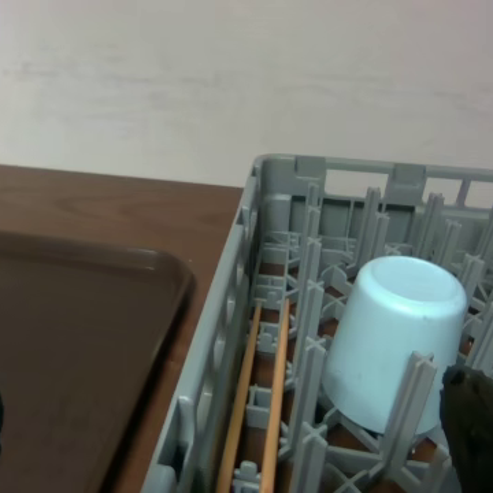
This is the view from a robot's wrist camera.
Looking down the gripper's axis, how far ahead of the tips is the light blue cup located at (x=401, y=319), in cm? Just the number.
12.0
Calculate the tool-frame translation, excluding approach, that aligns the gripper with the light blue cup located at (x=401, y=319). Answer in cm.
right by 9.7 / down by 5.8
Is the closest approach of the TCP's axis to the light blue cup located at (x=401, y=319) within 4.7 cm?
no
